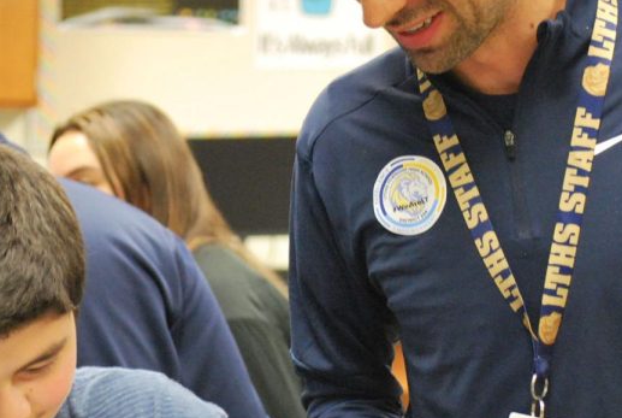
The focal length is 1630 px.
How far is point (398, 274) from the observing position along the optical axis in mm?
1605

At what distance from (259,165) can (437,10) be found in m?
4.77

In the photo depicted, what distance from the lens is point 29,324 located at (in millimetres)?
1317

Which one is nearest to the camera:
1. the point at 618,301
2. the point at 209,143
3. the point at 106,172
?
the point at 618,301

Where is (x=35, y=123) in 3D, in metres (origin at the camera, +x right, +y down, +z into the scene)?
(-1.13, -0.35, 6.66)

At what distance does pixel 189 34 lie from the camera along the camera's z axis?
680cm

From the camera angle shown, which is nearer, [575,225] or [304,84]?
[575,225]

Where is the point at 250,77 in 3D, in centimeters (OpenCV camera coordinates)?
(-25, -55, 687)

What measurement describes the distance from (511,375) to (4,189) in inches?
20.2

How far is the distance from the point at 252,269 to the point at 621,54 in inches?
60.8

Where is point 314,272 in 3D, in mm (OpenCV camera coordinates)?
(4, 66, 1696)

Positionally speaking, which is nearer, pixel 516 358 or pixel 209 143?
pixel 516 358

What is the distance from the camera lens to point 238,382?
2301 millimetres

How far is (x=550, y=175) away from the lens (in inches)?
61.2

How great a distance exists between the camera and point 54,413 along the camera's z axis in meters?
1.41

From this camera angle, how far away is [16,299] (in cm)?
131

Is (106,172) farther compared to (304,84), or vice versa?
(304,84)

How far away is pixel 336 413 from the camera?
1.71 metres

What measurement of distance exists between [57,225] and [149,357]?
2.80 feet

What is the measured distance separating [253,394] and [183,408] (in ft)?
2.61

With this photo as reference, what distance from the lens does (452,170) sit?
158 centimetres

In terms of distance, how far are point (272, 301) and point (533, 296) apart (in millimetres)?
1469

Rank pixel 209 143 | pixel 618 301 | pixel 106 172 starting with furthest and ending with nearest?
pixel 209 143, pixel 106 172, pixel 618 301
